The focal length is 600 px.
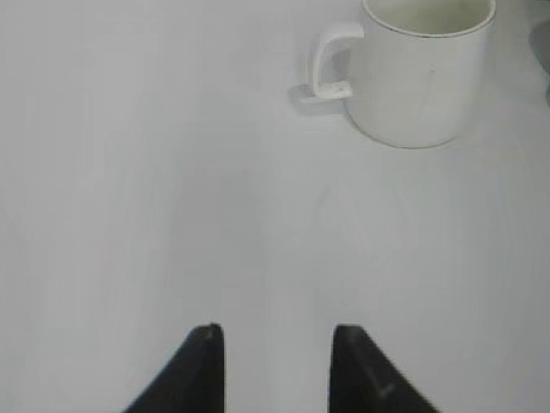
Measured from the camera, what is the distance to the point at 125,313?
330mm

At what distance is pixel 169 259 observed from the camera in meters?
0.354

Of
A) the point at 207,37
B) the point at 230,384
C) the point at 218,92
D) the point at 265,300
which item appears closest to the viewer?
the point at 230,384

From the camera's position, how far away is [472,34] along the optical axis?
36.2 centimetres

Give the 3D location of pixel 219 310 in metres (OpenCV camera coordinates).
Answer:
(-0.030, 0.057, 0.331)

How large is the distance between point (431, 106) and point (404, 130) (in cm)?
2.5

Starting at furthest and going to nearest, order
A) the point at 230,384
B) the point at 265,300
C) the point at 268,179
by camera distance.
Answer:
1. the point at 268,179
2. the point at 265,300
3. the point at 230,384

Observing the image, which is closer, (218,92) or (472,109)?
(472,109)

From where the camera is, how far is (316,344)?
316 millimetres

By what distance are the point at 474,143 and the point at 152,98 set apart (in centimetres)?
23.6

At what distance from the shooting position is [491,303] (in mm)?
333

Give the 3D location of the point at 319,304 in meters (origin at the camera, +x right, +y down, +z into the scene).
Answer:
(0.024, 0.054, 0.333)

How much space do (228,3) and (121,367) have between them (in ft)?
1.177

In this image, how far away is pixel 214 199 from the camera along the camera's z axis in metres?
0.386

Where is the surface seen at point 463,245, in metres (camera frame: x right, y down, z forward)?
(0.111, 0.023, 0.359)

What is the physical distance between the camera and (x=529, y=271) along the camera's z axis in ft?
1.136

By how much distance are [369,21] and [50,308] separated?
0.846 feet

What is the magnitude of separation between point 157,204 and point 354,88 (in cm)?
15.7

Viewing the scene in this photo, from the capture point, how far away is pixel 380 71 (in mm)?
394

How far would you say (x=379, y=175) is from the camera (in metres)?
0.399

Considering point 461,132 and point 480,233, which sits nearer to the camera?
point 480,233

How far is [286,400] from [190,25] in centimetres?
34.9

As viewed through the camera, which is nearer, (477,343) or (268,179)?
(477,343)
